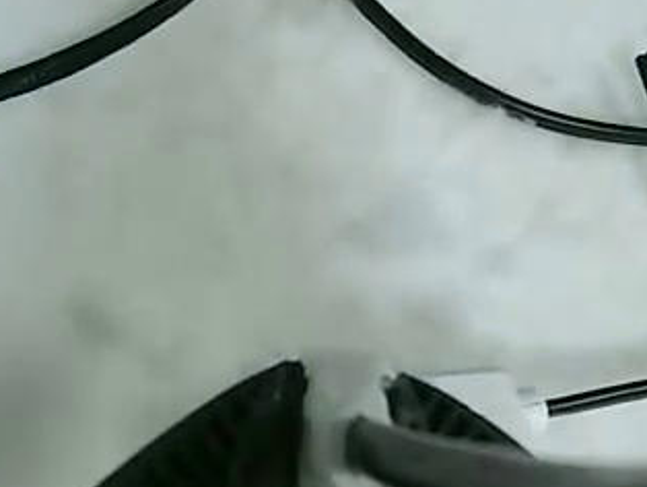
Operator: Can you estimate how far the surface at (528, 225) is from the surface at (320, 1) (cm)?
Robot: Somewhere around 6.8 centimetres.
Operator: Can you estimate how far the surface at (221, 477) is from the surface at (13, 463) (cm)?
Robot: Somewhere around 8.7 centimetres.
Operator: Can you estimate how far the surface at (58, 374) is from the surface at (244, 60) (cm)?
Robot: Somewhere around 7.5 centimetres.
